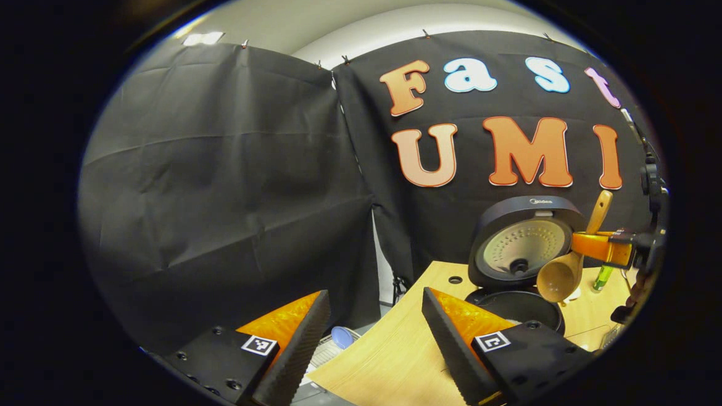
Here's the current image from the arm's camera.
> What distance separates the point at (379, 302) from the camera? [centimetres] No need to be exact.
125 centimetres
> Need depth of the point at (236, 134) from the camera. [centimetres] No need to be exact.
52 centimetres
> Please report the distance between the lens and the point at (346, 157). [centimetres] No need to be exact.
99 centimetres
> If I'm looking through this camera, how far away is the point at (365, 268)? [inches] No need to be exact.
43 inches
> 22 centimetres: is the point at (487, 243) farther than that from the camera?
yes
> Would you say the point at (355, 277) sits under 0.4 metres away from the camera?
no
